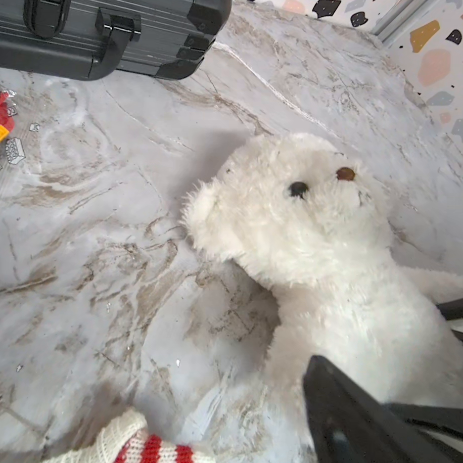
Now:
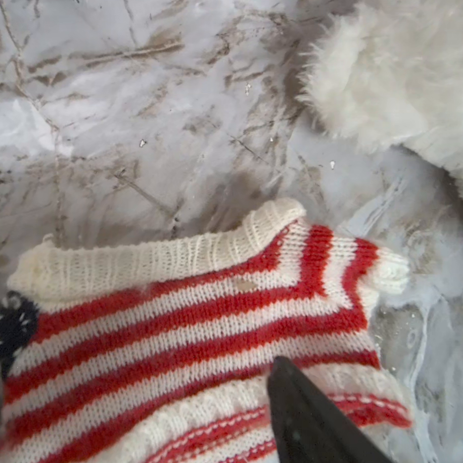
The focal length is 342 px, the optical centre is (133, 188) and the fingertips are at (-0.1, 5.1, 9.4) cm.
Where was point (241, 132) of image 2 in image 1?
[103, 345]
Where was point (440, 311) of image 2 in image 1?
out of view
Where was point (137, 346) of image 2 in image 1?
out of view
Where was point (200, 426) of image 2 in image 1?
out of view
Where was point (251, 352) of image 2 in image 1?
out of view
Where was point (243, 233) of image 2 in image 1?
[96, 451]
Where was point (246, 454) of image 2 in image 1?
out of view
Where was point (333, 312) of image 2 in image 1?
out of view
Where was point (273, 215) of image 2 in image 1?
[116, 432]
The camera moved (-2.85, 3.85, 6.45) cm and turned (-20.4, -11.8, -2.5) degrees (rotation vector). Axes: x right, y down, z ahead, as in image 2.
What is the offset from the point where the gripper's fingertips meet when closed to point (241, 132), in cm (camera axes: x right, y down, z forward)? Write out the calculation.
In image 1: (103, 345)
Lens distortion: small, but non-square pixels can throw off triangulation
Depth by eye ~ 17.5 cm
Right of the camera ~ 5.5 cm
Down from the camera ~ -2.7 cm
From the fingertips = (right, down, depth) - fingertips = (5.5, -2.7, 17.5) - (-0.1, 5.1, 9.4) = (5.6, -7.8, 8.1) cm
Would the fingertips close on that exact spot? no
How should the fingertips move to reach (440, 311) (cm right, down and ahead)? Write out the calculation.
In image 1: out of view, so can't triangulate
Depth by eye ~ 18.0 cm
Right of the camera ~ 16.2 cm
Down from the camera ~ 6.0 cm
From the fingertips = (right, down, depth) - fingertips = (16.2, 6.0, 18.0) - (-0.1, 5.1, 9.4) = (16.3, 0.9, 8.6) cm
Would the fingertips close on that exact spot? no
